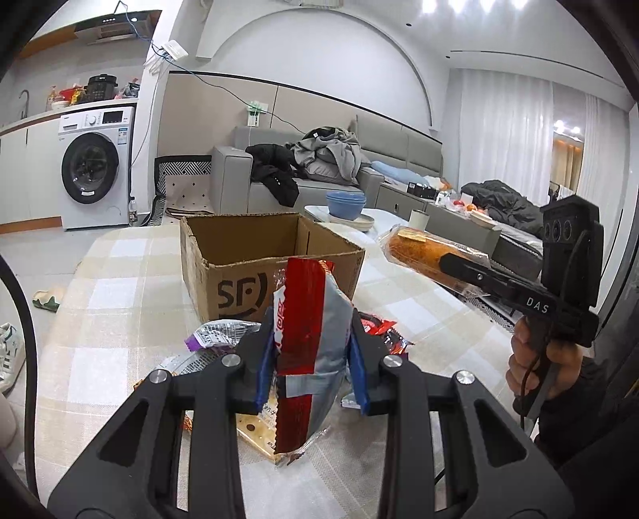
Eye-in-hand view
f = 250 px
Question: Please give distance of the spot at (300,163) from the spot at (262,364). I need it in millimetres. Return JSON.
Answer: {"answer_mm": 2118}

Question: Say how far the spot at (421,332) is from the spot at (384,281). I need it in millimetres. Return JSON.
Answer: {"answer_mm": 153}

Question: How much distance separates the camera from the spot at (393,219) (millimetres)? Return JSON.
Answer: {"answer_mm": 1355}

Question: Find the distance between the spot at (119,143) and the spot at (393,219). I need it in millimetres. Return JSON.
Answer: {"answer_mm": 1890}

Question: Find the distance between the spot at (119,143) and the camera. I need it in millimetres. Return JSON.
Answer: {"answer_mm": 1165}

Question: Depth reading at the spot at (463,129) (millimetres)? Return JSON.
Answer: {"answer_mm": 2834}

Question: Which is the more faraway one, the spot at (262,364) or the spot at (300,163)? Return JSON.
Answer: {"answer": "spot at (300,163)"}

